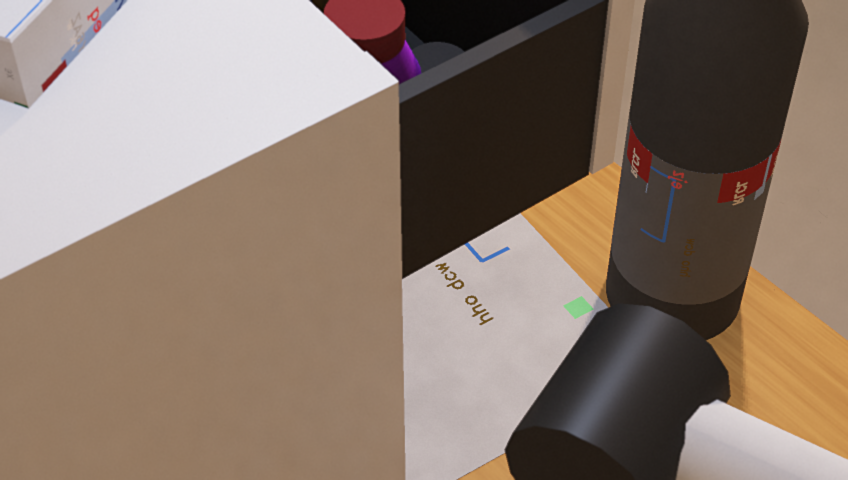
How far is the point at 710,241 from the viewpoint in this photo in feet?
2.90

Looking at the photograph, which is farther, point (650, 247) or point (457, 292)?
point (457, 292)

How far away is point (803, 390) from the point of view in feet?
3.06

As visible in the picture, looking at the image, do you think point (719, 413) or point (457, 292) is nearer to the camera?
point (719, 413)

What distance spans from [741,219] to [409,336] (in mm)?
223

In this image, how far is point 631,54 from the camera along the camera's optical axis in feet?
7.24

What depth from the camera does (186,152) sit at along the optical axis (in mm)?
458

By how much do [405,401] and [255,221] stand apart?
46.2 cm

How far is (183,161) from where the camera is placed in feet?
1.50

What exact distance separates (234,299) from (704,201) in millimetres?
425

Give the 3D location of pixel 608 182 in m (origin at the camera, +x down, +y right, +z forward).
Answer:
(-0.040, 0.129, 1.052)

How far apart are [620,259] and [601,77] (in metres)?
0.35

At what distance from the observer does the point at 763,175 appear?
86.0 cm

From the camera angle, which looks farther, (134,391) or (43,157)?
(134,391)

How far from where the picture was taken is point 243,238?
481 millimetres

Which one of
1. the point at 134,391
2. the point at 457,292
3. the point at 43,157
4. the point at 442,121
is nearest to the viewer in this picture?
the point at 43,157

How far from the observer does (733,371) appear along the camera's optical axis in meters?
0.94

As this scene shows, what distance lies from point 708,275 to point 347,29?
0.42m

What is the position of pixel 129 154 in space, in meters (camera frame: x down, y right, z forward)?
(-0.026, -0.090, 0.458)

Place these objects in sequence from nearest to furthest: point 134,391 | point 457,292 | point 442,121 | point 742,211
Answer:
1. point 134,391
2. point 442,121
3. point 742,211
4. point 457,292

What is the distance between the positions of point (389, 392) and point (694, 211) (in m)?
0.33

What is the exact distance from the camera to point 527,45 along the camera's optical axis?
560 mm

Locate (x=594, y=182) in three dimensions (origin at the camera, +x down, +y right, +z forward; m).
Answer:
(-0.040, 0.119, 1.052)
